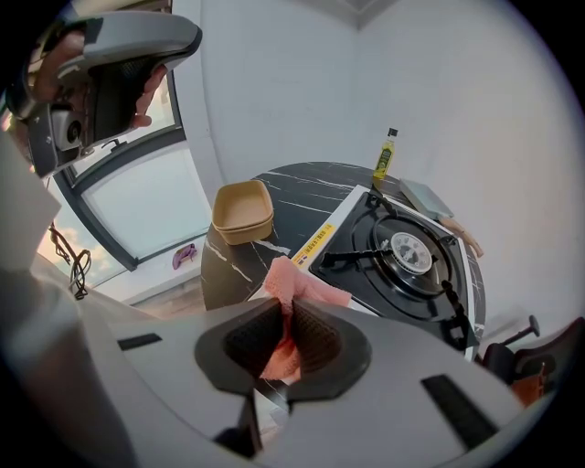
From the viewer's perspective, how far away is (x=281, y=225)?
0.304 meters

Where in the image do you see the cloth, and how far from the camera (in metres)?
[298, 281], 0.112 metres

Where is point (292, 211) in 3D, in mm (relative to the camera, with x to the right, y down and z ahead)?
(6, -48, 340)

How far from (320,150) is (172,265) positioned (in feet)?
4.676

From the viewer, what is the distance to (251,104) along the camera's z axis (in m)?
0.508

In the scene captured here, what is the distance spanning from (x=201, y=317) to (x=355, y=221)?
0.667ft

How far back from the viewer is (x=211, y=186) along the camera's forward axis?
2.053 feet

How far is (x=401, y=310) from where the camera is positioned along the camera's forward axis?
10.3cm

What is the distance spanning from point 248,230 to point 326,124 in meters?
0.924

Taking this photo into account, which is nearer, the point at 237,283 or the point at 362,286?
the point at 362,286

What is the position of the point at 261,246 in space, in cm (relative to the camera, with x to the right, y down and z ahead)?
(-5.6, 3.0, 26.2)

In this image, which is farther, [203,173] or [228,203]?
[203,173]

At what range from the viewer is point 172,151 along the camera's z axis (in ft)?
2.021

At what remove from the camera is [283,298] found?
0.099 meters

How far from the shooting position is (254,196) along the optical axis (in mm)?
355

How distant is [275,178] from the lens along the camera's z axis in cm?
46.7

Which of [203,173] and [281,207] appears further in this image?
[203,173]

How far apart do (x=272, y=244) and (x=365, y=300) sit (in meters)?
0.190
